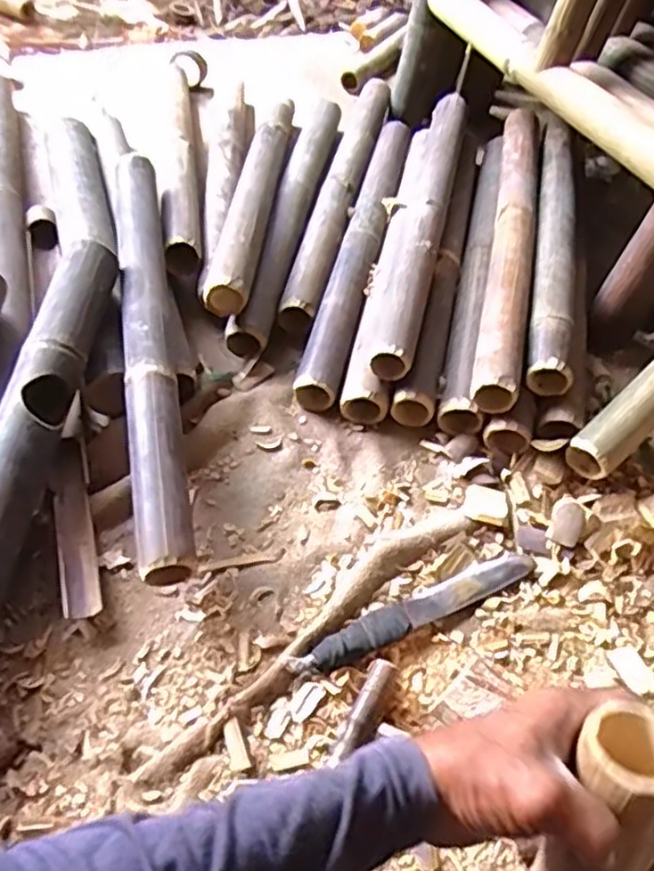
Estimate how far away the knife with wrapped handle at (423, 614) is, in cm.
71.3
